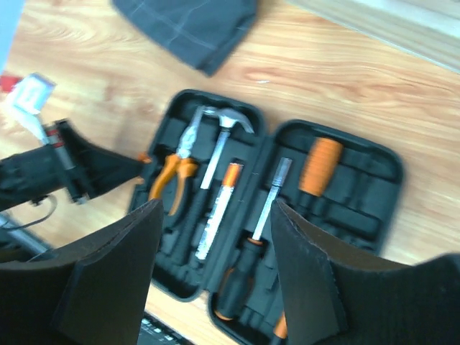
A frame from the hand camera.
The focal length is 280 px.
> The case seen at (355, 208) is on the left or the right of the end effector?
Right.
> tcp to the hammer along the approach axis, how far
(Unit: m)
Approx. 0.195m.
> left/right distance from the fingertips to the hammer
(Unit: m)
Right 0.007m.
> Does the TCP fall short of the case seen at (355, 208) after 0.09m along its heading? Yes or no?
No.
